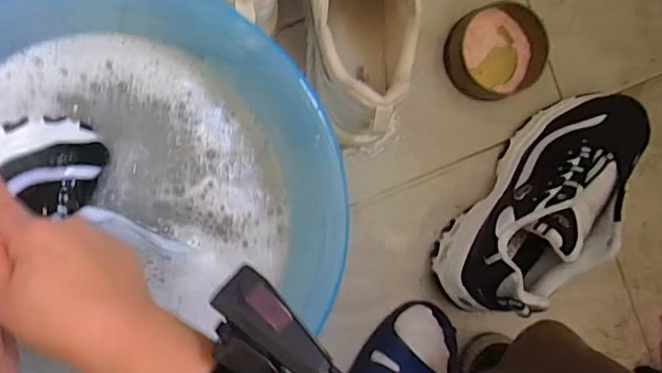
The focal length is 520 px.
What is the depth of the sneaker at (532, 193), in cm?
53.2
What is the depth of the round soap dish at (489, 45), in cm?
56.3
